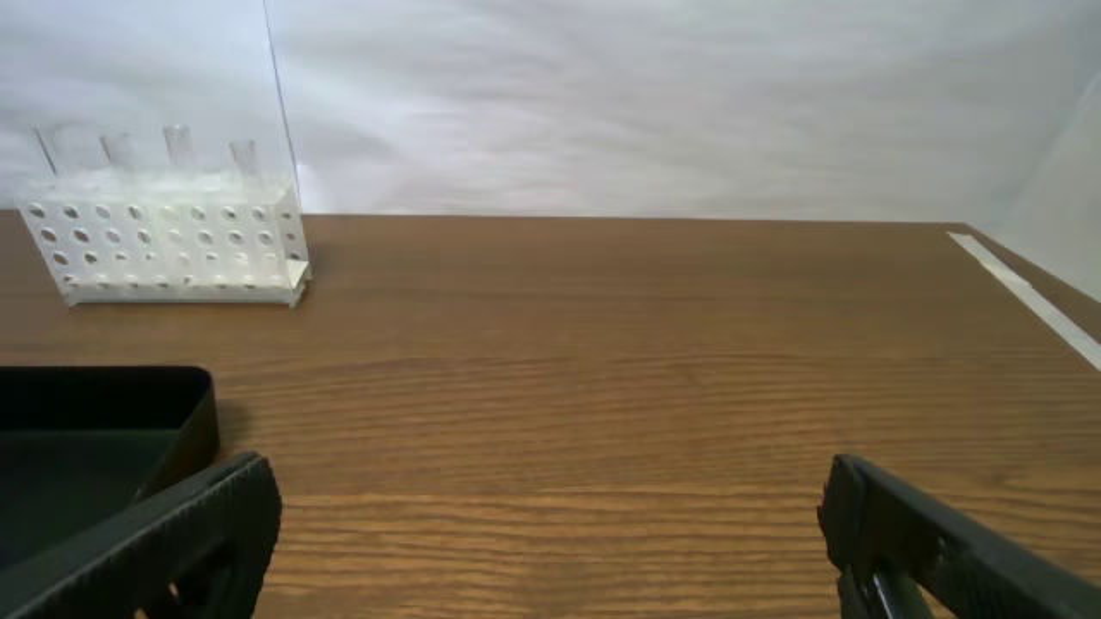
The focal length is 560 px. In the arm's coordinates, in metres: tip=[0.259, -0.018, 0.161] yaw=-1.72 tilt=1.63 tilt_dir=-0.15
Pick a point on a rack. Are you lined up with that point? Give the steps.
Rack: at (167, 246)
Going straight down, the gripper lands: below the image
Offset right in the image: about -0.306 m
Offset up in the image: about 0.302 m
Image right, in the arm's axes = (cos(yaw), sin(yaw)) = (cos(-1.72), sin(-1.72)) = (-0.149, -0.989)
Image up, in the arm's axes = (-sin(yaw), cos(yaw)) = (0.989, -0.149)
Move = offset right * image right + offset up * image up = -0.306 * (-0.149, -0.989) + 0.302 * (0.989, -0.149) = (0.344, 0.258) m
New position = tip + move = (0.259, -0.018) + (0.344, 0.258) = (0.603, 0.240) m
Length of the move = sqrt(0.344^2 + 0.258^2) = 0.430 m
Lined up (within 0.02 m)? 0.430 >= 0.02, so no
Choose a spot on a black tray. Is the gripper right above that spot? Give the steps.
Black tray: at (86, 451)
Going straight down, the gripper lands: below the image
Offset right in the image: about -0.263 m
Offset up in the image: about 0.141 m
Image right, in the arm's axes = (cos(yaw), sin(yaw)) = (cos(-1.72), sin(-1.72)) = (-0.149, -0.989)
Image up, in the arm's axes = (-sin(yaw), cos(yaw)) = (0.989, -0.149)
Move = offset right * image right + offset up * image up = -0.263 * (-0.149, -0.989) + 0.141 * (0.989, -0.149) = (0.179, 0.239) m
New position = tip + move = (0.259, -0.018) + (0.179, 0.239) = (0.438, 0.221) m
Length of the move = sqrt(0.179^2 + 0.239^2) = 0.299 m
Lined up (within 0.02 m)? 0.299 >= 0.02, so no
